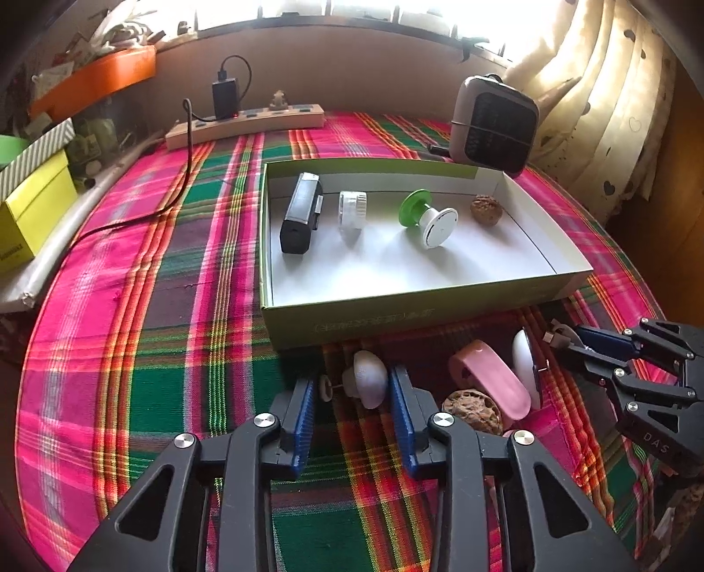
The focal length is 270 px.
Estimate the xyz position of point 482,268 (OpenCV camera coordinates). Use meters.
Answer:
(0.098, -0.023, 0.186)

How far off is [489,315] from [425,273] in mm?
51

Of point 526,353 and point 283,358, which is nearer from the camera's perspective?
point 526,353

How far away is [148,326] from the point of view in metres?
0.13

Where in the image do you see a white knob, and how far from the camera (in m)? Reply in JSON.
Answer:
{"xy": [368, 383], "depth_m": 0.107}

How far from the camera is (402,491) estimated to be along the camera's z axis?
0.10m

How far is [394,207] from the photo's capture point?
0.719 ft

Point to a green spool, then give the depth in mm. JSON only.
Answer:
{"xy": [425, 218], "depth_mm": 177}

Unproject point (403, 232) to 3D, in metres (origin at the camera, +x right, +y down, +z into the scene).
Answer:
(0.039, -0.050, 0.199)

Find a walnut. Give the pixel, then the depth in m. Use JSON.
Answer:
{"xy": [486, 210], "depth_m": 0.209}

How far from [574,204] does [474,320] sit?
0.40 m

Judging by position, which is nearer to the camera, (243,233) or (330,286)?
(330,286)

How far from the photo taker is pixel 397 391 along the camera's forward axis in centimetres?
9.6

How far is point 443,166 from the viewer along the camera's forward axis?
223 millimetres

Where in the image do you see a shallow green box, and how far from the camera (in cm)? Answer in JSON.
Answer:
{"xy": [396, 317], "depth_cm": 12.9}

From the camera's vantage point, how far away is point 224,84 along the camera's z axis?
0.28 metres

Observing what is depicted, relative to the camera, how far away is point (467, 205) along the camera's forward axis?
0.24 meters

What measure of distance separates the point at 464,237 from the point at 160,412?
24.1 cm

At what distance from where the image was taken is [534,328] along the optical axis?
0.16m

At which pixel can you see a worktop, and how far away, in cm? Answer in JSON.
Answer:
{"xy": [145, 335], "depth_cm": 12.8}

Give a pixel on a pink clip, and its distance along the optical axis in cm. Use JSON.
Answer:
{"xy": [489, 383], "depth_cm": 10.8}

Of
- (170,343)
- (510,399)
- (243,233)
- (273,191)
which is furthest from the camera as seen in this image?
(273,191)

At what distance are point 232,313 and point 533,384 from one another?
0.533 ft
